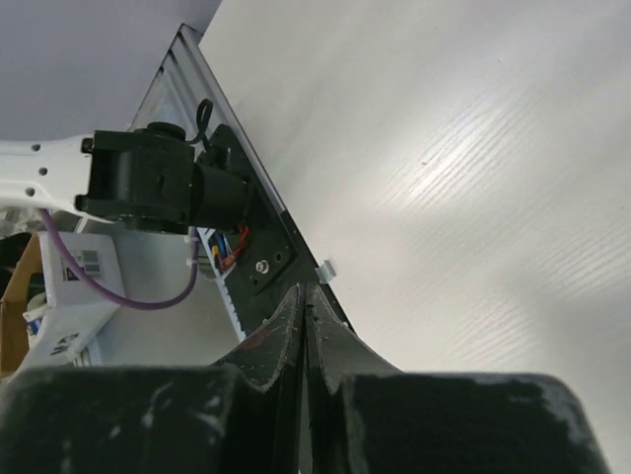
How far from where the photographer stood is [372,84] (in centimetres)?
32.0

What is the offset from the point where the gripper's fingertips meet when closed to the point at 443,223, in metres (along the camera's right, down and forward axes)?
(0.093, -0.032, 0.121)

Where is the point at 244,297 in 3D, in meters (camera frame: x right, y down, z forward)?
(-0.074, 0.060, 0.404)

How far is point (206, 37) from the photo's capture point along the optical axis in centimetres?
50.4

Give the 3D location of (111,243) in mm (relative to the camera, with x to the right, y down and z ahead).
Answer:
(-332, 5, 626)

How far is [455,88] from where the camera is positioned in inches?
10.67

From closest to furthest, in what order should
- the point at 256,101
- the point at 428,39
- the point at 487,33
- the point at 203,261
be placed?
the point at 487,33, the point at 428,39, the point at 256,101, the point at 203,261

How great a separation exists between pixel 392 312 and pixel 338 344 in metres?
0.211

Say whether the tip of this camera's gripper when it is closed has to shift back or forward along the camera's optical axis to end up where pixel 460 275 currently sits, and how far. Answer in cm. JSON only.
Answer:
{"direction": "forward", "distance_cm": 11.0}

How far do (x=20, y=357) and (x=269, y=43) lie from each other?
0.658m

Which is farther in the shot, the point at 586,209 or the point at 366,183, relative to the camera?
the point at 366,183

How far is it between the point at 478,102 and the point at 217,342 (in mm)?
349

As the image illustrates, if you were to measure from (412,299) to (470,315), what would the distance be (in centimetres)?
4.3

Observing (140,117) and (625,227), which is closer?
(625,227)

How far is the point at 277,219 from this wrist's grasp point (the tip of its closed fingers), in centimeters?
23.2

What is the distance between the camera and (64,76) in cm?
54.2

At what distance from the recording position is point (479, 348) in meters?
0.247

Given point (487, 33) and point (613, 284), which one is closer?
point (613, 284)

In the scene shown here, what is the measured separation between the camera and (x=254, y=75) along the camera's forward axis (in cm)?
42.8

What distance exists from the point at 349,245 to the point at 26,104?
0.537m

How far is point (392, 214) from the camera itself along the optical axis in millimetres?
298

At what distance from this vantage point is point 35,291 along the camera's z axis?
2.017ft

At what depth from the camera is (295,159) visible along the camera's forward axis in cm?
37.5

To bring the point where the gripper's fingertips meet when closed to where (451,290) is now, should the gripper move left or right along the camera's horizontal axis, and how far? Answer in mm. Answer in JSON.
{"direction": "right", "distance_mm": 96}

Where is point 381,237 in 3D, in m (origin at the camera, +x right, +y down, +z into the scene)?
(0.052, -0.002, 0.304)

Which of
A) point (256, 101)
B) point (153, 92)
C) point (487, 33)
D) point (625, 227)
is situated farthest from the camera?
point (153, 92)

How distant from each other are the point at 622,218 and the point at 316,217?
0.718ft
